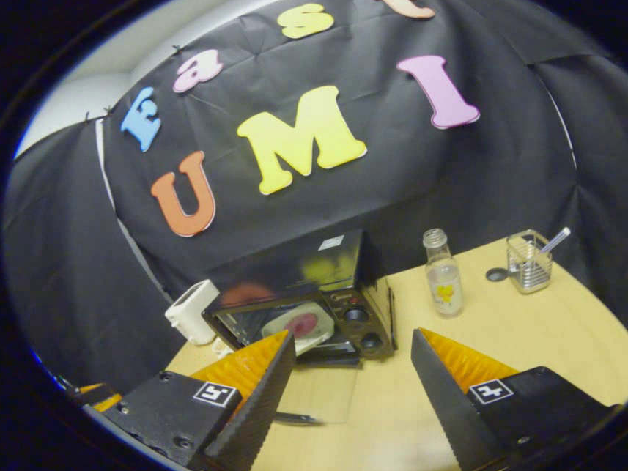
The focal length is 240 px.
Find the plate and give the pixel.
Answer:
(301,325)

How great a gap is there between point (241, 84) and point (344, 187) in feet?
1.872

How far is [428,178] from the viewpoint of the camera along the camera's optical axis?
1.937 ft

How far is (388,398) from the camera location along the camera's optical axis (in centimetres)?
26.0

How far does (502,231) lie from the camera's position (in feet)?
1.849

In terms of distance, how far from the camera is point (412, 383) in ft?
0.873

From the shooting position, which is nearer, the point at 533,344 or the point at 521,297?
the point at 533,344

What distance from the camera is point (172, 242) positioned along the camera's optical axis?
34.85 inches

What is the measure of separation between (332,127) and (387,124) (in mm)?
161

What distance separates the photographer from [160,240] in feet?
2.949

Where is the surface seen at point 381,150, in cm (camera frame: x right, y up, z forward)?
(18.3, 27.6, 60.8)

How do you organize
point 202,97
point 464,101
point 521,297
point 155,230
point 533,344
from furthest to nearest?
point 155,230
point 202,97
point 464,101
point 521,297
point 533,344

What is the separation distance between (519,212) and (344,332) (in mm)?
678

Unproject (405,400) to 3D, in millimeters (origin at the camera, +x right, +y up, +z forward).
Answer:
(122, -273, 242)

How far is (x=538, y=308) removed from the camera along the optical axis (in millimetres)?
249

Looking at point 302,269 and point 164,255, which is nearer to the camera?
point 302,269

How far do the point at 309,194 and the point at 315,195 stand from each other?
0.74 inches

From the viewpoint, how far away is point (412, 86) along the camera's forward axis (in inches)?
20.34
